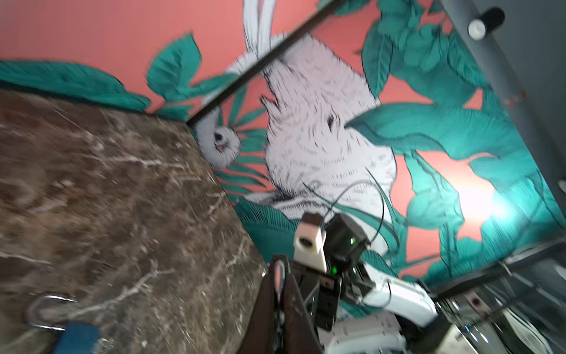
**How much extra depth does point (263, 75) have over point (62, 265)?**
Approximately 499 mm

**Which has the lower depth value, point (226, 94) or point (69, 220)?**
Point (69, 220)

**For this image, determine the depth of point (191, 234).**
Approximately 516 mm

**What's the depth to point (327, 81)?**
Approximately 733 mm

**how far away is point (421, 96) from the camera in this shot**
Approximately 670 mm

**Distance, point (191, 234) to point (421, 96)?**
Approximately 826 mm

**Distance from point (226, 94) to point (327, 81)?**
Approximately 397 mm

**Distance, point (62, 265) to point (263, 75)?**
Approximately 731 mm

